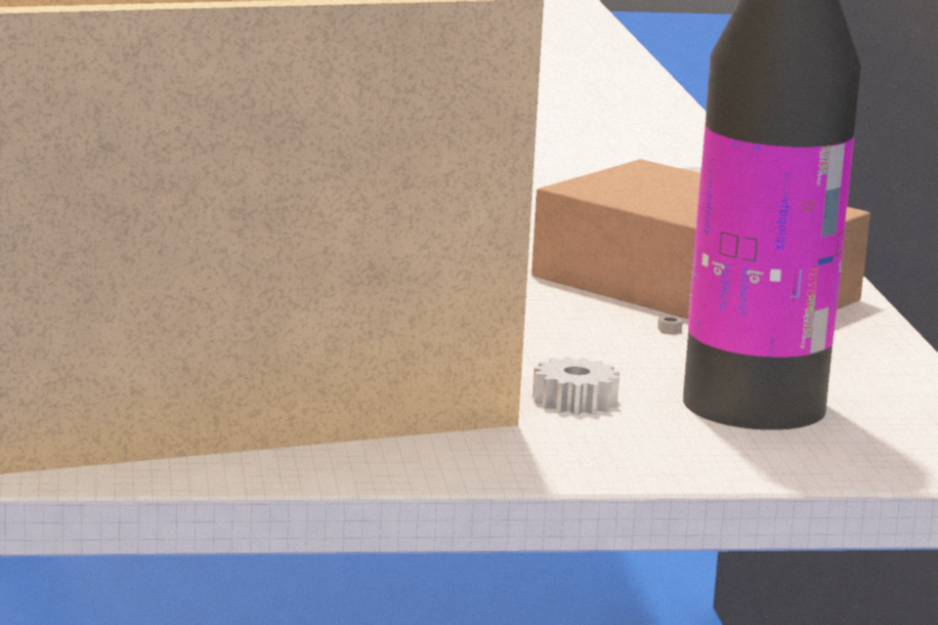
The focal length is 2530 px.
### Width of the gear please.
4 cm

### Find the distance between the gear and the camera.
130 cm

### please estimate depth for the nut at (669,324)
144 cm

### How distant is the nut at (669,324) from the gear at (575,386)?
15 cm

